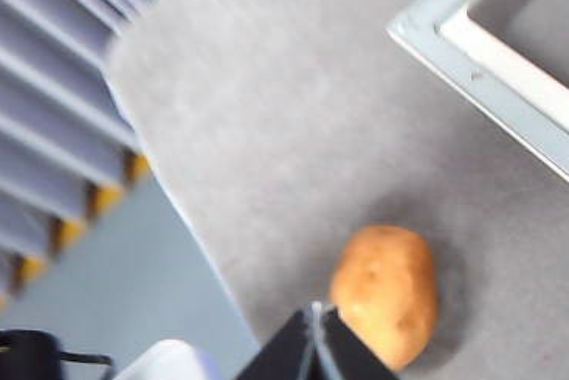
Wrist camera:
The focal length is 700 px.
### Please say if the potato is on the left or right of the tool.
right

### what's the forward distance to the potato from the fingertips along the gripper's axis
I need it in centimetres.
23.5

